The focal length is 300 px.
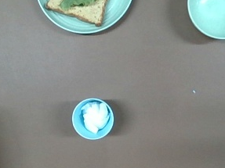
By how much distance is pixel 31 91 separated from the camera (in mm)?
644

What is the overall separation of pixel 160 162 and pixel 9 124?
13.10 inches

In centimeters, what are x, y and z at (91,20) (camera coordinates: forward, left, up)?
(61.7, 4.1, 12.5)

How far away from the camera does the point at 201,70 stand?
0.631 metres

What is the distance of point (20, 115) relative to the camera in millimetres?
646

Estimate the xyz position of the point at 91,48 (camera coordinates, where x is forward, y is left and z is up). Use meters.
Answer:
(0.638, 0.044, 0.074)

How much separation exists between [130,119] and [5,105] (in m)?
0.270

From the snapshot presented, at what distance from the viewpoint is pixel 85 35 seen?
638 millimetres

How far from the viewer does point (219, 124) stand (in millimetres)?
631

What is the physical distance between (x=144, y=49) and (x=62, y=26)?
17.4 centimetres

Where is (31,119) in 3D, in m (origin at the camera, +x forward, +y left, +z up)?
(0.646, 0.173, -0.078)

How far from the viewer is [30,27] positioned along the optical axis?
64.1cm

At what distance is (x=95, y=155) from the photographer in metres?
0.643

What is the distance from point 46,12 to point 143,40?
204mm

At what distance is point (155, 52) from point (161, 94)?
8.8 cm

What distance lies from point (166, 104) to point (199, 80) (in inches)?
3.30

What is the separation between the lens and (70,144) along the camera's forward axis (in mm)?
644

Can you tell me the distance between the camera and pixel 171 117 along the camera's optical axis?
63.5 centimetres
